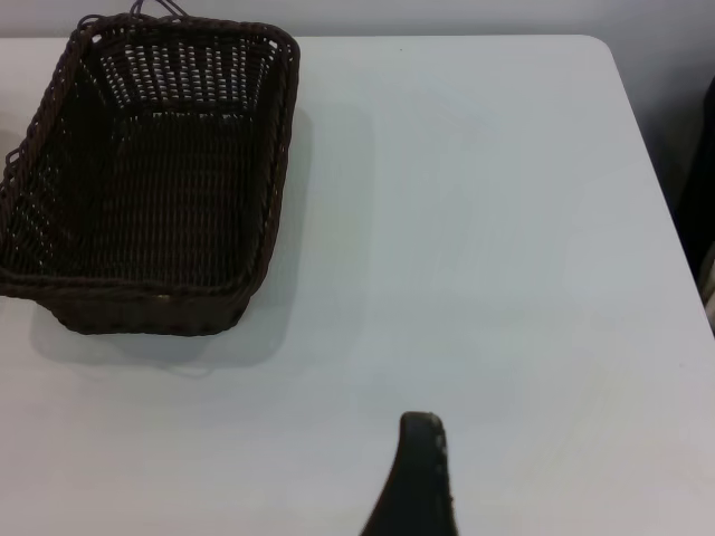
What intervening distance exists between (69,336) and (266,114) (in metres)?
0.258

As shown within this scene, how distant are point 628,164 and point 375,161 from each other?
0.228 metres

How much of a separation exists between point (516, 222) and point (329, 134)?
19.0 centimetres

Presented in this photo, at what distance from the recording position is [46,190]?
20.58 inches

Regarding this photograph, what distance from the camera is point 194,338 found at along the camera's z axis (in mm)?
517

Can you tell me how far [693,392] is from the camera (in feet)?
1.647

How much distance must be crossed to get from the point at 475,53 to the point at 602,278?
28.1 centimetres

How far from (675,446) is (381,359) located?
214 mm

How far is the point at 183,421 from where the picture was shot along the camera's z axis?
482mm

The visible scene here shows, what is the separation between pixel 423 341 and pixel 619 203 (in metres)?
0.223

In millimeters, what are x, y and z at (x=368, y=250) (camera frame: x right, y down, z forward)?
(14, -19, 563)

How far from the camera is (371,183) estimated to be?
1.975 ft

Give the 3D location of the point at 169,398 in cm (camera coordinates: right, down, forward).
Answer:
(-13.1, 9.0, 49.1)

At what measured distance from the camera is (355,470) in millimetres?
465

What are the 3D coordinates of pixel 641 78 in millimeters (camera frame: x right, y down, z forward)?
(345, -232, 815)

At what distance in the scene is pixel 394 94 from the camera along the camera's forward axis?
0.662m

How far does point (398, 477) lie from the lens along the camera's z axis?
100 mm

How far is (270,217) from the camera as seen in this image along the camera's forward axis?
0.479 m
